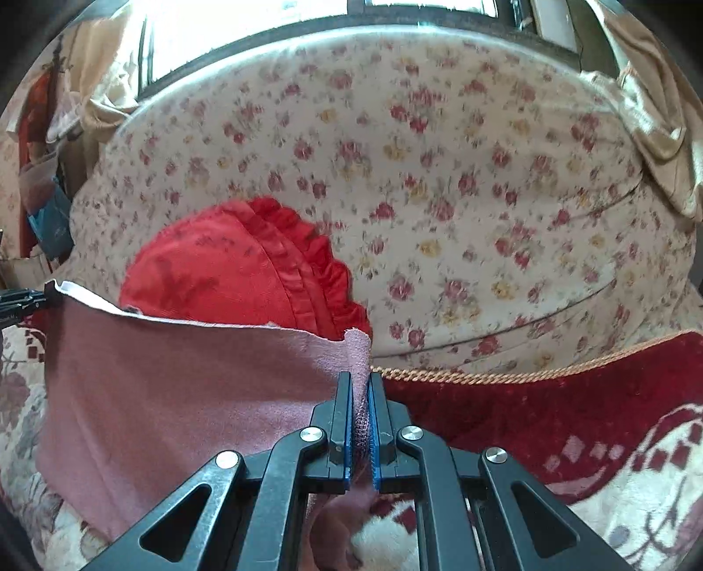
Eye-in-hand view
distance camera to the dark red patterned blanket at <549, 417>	0.207 m.
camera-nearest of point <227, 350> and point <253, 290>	Point <227, 350>.
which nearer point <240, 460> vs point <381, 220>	Point <240, 460>.
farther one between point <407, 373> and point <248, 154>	Point <248, 154>.
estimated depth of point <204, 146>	0.336 m.
